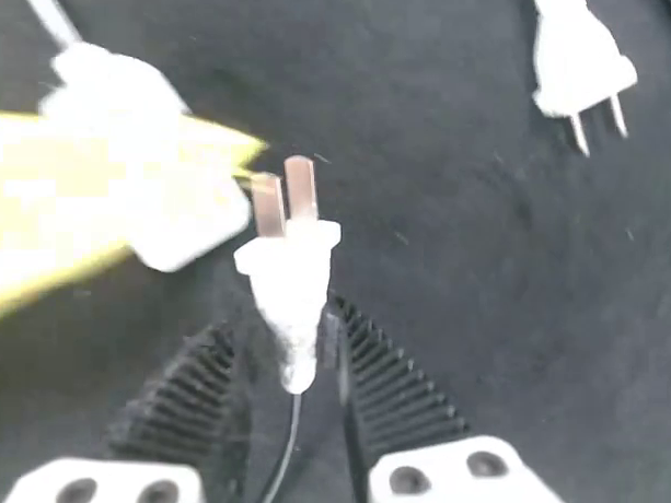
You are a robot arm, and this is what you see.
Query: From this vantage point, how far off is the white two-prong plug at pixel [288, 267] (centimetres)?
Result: 10 centimetres.
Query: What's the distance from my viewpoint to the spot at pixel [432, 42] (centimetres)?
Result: The spot at pixel [432, 42] sits about 14 centimetres away.
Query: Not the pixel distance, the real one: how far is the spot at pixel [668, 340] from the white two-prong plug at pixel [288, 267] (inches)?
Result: 6 inches or so.
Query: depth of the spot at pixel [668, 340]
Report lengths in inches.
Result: I'd say 7 inches.
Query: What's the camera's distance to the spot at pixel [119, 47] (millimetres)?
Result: 130 millimetres.
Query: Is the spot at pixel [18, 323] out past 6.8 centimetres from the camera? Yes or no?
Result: yes
